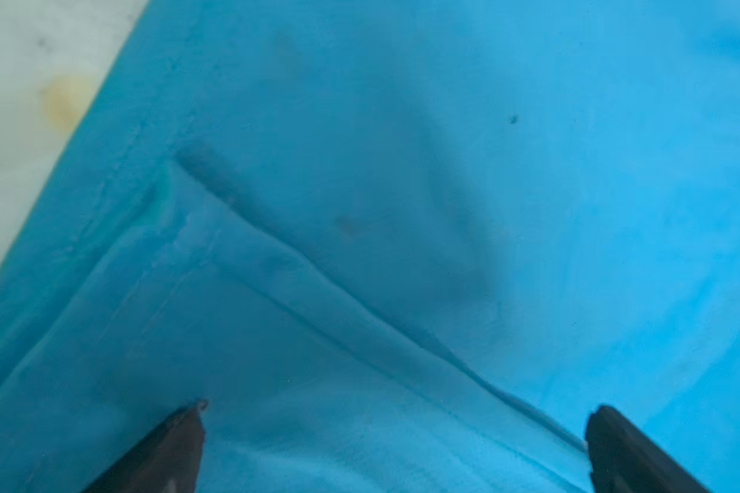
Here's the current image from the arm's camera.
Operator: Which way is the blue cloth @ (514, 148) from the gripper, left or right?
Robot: Right, no doubt.
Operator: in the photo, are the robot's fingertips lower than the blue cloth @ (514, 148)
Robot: Yes.
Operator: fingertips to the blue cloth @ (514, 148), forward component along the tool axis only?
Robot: About 5.2 cm, forward only.
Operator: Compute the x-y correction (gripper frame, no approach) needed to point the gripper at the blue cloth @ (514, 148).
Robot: Move 3.7 cm right and 4.9 cm up.
